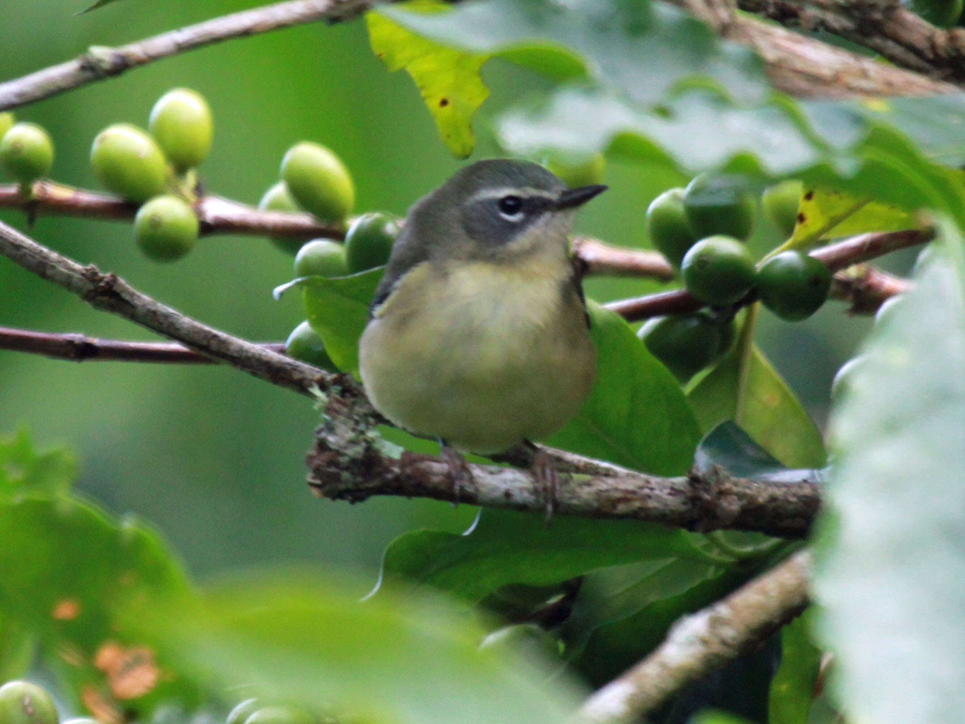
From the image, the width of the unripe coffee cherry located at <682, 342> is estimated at 15mm.
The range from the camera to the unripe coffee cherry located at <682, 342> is 377mm.
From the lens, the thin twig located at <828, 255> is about 383mm away.
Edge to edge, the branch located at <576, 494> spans 12mm.
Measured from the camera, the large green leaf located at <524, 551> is 328mm away.
